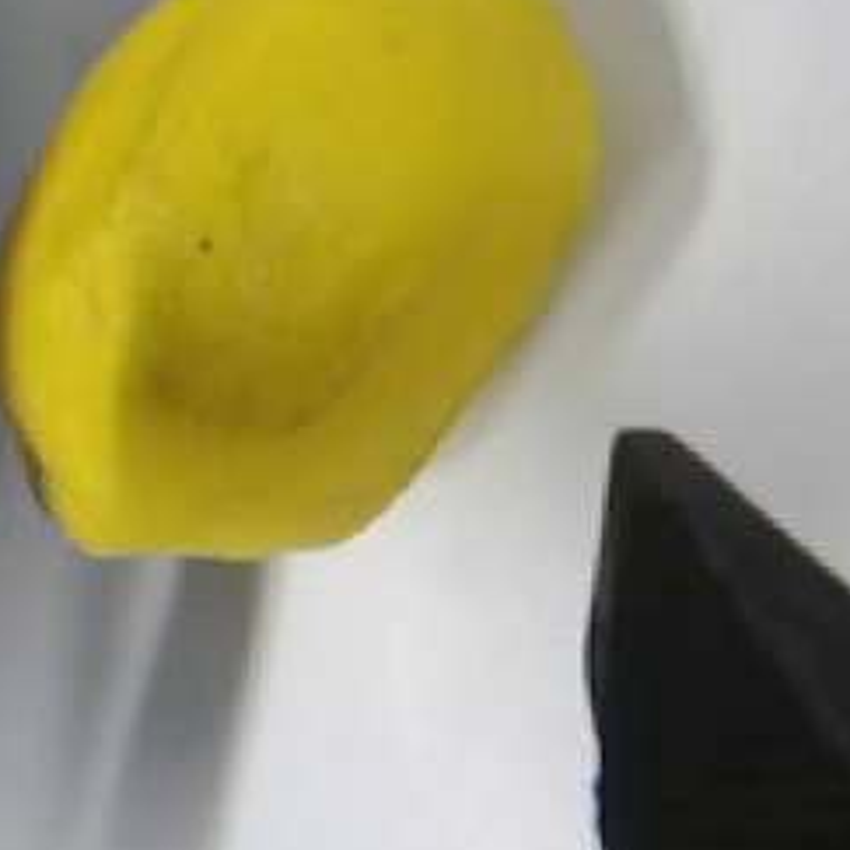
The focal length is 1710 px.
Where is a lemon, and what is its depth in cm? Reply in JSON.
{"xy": [295, 239], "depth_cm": 14.1}
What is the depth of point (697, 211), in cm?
17.2
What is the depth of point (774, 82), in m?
0.167
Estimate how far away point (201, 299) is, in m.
0.142
